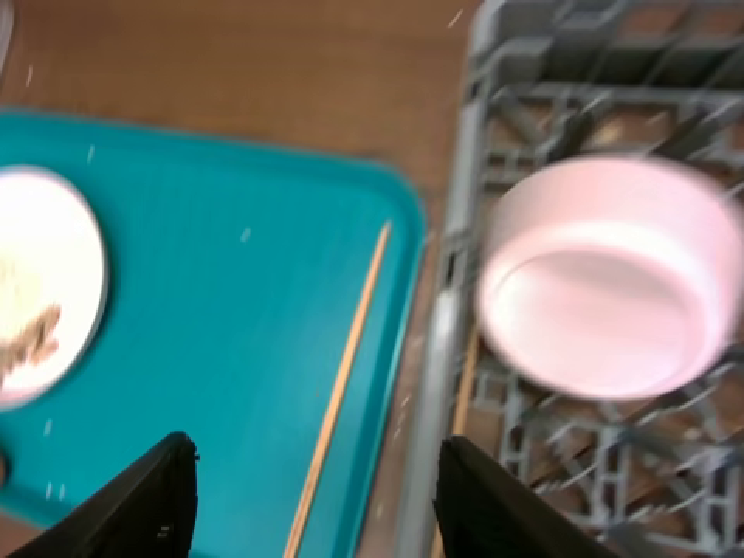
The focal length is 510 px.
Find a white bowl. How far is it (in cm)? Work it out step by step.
Position in the image: (17, 216)
Edge pixels: (6, 169), (6, 408)
Size in pixels = 408 - 169 = 239 px
Physical size ~ 19.4 cm
Depth = focal length * physical size / size in pixels = 510 * 19.4 / 239 = 41.4 cm
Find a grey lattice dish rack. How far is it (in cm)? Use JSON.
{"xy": [668, 78], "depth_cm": 29.7}
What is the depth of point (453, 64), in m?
0.36
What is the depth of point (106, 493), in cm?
7.0
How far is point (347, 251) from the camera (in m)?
0.35
